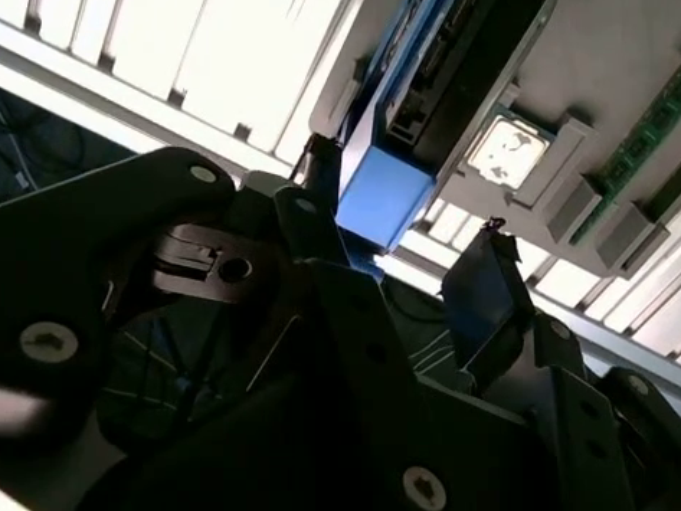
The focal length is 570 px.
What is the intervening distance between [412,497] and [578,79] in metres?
0.274

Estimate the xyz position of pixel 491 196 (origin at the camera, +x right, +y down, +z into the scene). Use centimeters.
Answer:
(8.6, -3.3, 31.9)

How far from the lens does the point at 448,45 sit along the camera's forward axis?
0.143 meters

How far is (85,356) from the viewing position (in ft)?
0.214

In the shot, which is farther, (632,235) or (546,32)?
(632,235)

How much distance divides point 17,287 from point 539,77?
0.273 meters

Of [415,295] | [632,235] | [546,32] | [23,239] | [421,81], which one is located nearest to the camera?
[23,239]

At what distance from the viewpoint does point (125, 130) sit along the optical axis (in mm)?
323

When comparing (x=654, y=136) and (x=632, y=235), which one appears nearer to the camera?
(x=654, y=136)

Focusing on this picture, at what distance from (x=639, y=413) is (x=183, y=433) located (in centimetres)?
8.7

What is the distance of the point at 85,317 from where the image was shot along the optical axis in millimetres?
70

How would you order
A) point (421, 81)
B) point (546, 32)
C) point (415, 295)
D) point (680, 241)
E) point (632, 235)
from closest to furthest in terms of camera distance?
point (421, 81), point (546, 32), point (632, 235), point (680, 241), point (415, 295)

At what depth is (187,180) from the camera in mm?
102

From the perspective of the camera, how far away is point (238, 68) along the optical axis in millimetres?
302

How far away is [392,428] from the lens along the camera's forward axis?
0.228ft

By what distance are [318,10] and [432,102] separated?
0.161 m

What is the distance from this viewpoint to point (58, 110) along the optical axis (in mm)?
321

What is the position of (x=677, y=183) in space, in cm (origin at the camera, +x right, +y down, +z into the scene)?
(18.2, -3.9, 30.0)

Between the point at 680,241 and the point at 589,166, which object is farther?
the point at 680,241

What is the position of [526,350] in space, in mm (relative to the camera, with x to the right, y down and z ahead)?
(38, 19, 114)

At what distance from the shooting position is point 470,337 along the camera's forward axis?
0.133 metres

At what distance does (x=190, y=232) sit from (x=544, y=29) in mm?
240
